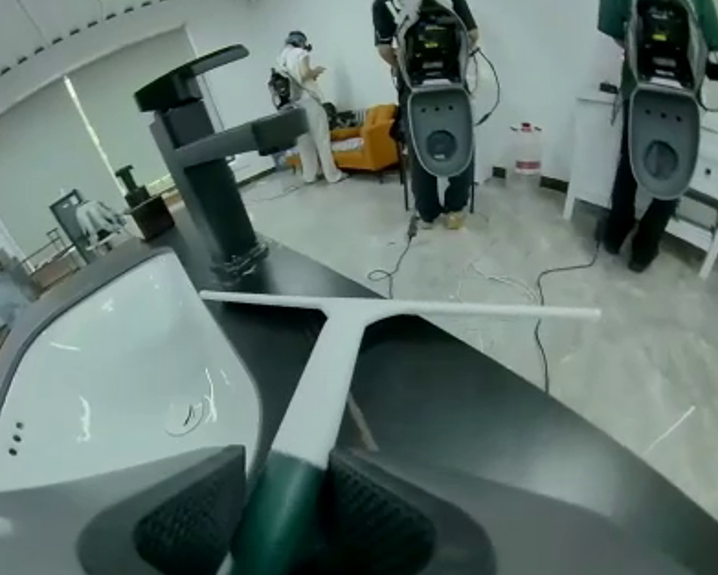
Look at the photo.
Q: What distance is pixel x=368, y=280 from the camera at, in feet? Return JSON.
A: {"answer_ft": 5.1}
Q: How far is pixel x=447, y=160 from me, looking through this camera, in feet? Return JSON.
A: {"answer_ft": 4.8}
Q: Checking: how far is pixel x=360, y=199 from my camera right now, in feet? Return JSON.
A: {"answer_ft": 8.4}
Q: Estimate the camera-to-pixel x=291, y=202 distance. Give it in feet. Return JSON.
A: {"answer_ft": 9.5}
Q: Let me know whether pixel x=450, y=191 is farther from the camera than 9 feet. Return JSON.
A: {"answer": false}
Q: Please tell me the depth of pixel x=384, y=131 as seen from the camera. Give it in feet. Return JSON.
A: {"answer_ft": 8.5}
